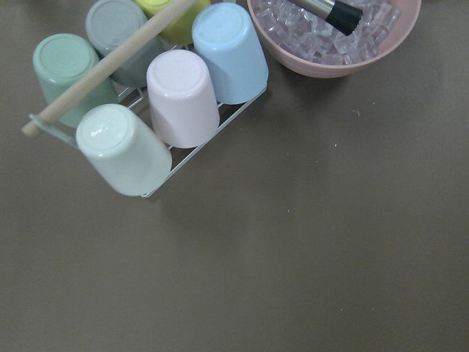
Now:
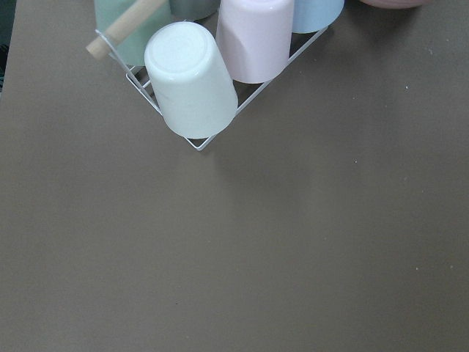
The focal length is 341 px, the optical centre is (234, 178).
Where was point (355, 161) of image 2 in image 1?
[287, 212]
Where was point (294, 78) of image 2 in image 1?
[235, 135]
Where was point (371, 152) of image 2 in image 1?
[302, 204]
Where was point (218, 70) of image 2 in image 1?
[143, 145]
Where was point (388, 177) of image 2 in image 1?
[315, 227]
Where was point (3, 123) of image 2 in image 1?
out of view
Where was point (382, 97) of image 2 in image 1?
[313, 154]
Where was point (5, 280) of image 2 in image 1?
out of view
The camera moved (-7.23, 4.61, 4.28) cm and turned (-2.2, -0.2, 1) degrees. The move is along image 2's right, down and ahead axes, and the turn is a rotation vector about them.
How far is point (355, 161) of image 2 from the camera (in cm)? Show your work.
Match in image 1: (287, 212)
Lens distortion: small
Corrected for the turn = (287, 212) rotated by (2.2, 0.2, -1) degrees = (289, 198)
Shift in x = 289 - 355 = -66 px
Pixels from centre = 289 - 234 = 55 px
Depth = (focal length * move right - pixels from centre * move ahead) / shift = (341 * (-7.23) - 55 * 4.28) / (-66) = (-2465.43 - 235.4) / (-66) = -2700.83 / (-66) = 40.9 cm
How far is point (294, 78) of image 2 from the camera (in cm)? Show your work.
Match in image 1: (235, 135)
Lens distortion: small
Corrected for the turn = (235, 135) rotated by (2.2, 0.2, -1) degrees = (235, 122)
Shift in x = 235 - 294 = -59 px
Pixels from centre = 235 - 234 = 1 px
Depth = (focal length * move right - pixels from centre * move ahead) / shift = (341 * (-7.23) - 1 * 4.28) / (-59) = (-2465.43 - 4.28) / (-59) = -2469.71 / (-59) = 41.9 cm
